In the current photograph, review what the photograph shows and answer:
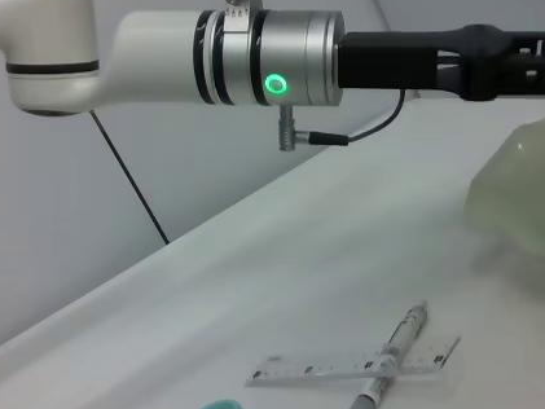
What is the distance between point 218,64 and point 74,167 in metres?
0.455

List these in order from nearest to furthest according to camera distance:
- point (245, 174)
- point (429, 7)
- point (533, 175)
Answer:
1. point (533, 175)
2. point (429, 7)
3. point (245, 174)

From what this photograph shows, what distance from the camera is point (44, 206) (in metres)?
0.862

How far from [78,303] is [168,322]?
7.74 inches

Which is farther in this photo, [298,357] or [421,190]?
[421,190]

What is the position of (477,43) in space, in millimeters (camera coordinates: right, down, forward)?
(110, -87, 420)

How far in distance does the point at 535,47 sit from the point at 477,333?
16.4cm

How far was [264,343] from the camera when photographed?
0.560 meters

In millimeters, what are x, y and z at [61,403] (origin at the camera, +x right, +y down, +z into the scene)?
(-167, 157, 629)

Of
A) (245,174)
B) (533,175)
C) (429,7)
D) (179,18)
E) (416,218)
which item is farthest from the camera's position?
(245,174)

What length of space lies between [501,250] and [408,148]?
292 mm

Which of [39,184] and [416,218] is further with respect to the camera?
[39,184]

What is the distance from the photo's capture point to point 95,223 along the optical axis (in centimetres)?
88.5

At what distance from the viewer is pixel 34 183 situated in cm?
85.5

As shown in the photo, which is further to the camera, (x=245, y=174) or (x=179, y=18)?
(x=245, y=174)

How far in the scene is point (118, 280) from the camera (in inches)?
33.10

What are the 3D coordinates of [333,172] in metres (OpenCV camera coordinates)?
(0.066, -0.034, 0.841)

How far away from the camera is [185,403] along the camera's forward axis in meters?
0.536

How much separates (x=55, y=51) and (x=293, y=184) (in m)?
0.435

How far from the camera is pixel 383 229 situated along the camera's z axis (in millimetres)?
648

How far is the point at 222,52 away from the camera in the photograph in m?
0.455

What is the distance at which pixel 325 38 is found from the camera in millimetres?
445

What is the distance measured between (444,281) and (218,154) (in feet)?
1.471
